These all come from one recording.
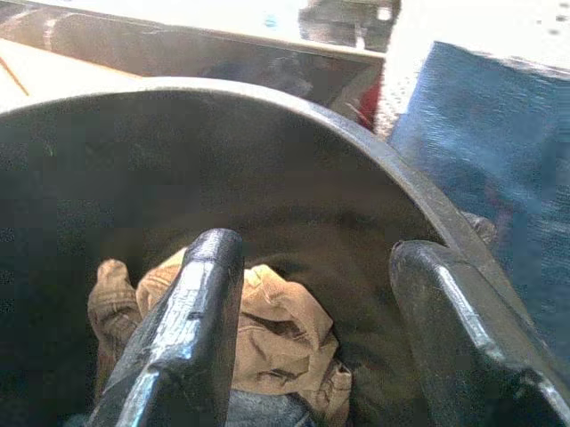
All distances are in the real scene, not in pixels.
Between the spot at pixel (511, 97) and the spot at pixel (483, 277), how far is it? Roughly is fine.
148 mm
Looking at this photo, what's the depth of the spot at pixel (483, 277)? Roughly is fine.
72 mm
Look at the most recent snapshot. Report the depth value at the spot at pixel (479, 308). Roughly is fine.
65 mm
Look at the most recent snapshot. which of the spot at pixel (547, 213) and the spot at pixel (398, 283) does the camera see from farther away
The spot at pixel (547, 213)
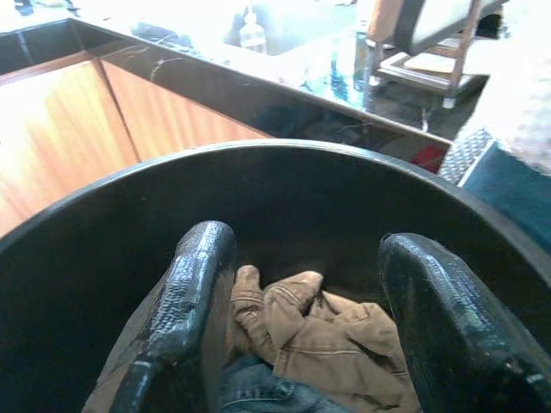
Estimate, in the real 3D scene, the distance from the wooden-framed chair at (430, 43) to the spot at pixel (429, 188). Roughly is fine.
229 mm
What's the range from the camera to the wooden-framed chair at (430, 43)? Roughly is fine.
357 mm
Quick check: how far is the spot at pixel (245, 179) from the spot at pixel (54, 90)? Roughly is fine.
965 mm
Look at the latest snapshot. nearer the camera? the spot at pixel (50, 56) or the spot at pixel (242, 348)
The spot at pixel (242, 348)
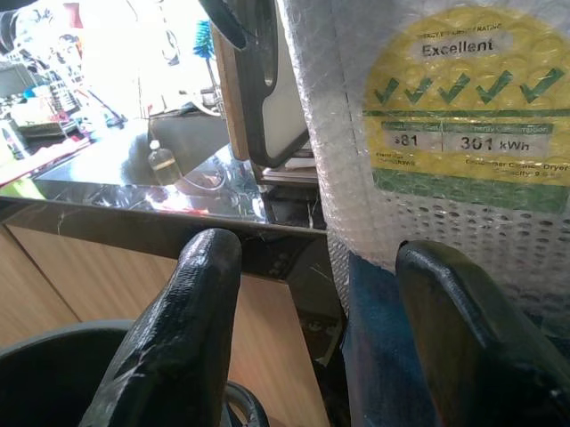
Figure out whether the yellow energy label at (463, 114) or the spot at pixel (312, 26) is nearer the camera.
The yellow energy label at (463, 114)
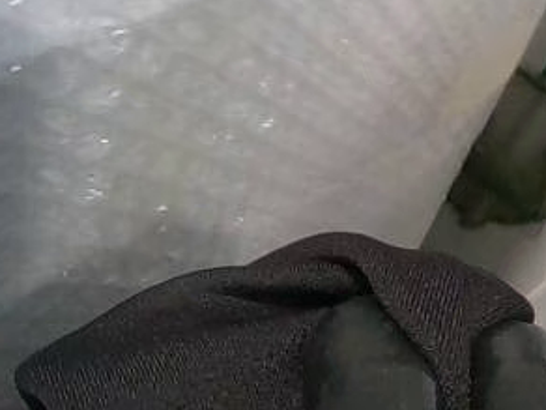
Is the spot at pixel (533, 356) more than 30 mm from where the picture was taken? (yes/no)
Yes
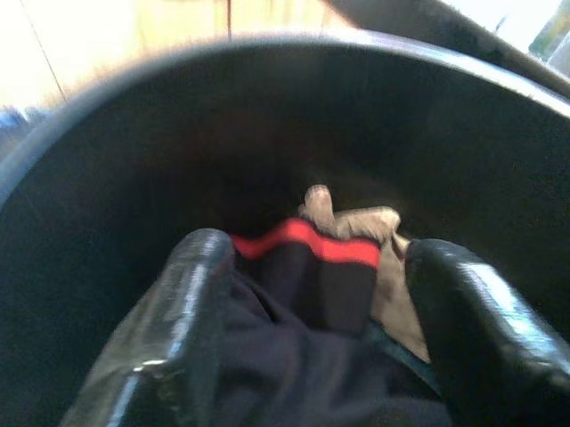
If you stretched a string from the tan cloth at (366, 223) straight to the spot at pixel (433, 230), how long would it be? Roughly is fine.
47 mm
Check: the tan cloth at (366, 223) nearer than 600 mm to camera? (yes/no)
Yes
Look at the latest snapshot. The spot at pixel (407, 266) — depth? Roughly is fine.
102 mm
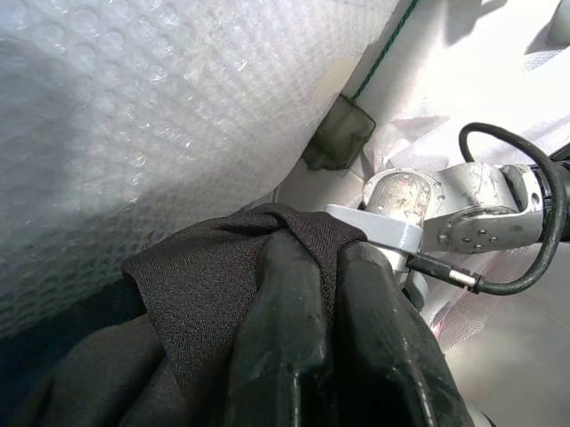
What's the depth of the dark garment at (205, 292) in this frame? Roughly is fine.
95 mm
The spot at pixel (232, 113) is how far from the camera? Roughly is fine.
169 mm
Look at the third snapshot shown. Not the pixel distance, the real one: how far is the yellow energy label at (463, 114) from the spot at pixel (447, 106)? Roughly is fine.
7 mm
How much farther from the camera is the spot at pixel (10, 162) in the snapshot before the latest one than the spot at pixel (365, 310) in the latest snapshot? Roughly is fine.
47 mm
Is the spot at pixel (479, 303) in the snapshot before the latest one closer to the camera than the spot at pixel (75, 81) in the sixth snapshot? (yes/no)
Yes
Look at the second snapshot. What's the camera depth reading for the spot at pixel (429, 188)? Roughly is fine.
204 mm
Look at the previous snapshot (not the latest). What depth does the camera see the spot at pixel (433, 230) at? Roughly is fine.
254 mm
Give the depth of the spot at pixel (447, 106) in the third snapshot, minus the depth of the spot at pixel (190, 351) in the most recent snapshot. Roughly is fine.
59 mm
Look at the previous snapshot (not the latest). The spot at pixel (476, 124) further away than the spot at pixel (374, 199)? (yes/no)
No
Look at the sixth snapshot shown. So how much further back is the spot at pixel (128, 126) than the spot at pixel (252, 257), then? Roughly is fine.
24 mm
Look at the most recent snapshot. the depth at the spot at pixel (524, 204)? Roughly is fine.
209 mm
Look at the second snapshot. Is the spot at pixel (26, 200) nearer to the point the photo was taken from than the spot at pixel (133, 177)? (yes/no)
No
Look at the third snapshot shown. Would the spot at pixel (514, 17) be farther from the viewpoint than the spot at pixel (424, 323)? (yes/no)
Yes
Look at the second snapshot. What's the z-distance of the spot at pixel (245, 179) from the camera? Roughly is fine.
248 mm
